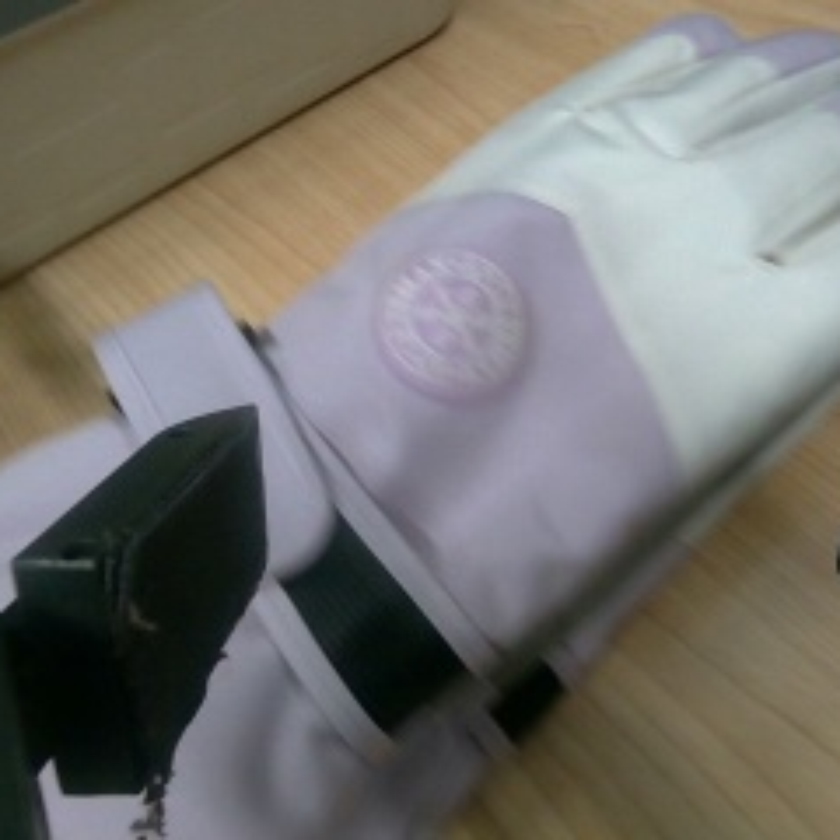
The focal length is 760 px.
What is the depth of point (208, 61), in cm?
26.0
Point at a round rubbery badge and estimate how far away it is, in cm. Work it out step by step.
Pixel: (449, 309)
Opposite edges: (379, 323), (526, 323)
Size in the image = 526 - 379 = 147 px
True size: about 2.7 cm
Depth = focal length * true size / size in the image = 760 * 2.7 / 147 = 14.0 cm
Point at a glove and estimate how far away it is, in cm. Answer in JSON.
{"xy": [547, 369], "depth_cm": 14.0}
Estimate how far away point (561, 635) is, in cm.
15.5
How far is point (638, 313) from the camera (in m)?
0.14
